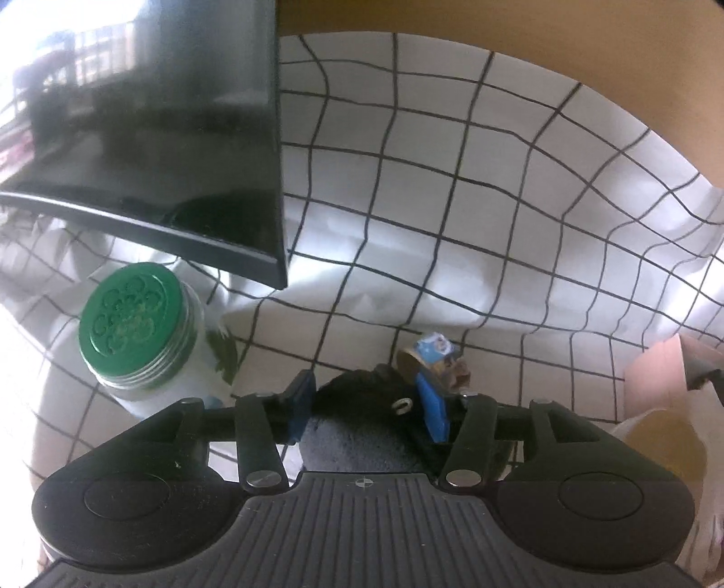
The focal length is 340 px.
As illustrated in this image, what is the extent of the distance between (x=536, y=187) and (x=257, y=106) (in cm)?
18.9

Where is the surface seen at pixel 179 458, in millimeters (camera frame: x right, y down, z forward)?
(-40, 34, 60)

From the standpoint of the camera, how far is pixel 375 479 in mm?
61

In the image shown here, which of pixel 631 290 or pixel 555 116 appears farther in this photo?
pixel 631 290

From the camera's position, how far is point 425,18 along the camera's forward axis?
0.484 ft

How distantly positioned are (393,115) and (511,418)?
191 mm

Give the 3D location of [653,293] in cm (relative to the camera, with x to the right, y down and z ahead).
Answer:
(27.2, -0.7, 23.2)

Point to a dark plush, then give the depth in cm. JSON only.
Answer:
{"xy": [362, 416], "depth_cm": 12.9}

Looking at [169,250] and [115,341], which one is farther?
[169,250]

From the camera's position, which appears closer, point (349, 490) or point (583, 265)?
point (349, 490)

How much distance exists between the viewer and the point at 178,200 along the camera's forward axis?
131 millimetres

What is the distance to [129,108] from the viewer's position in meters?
0.098

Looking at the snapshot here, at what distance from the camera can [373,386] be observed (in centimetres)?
13.8

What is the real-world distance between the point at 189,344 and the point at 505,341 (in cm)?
21.1

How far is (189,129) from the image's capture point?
0.101m

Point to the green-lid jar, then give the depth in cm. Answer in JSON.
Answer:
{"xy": [140, 334], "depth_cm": 13.9}

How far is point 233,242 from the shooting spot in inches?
5.56

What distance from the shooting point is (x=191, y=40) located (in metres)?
0.074

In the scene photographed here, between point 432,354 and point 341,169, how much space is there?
0.134 meters
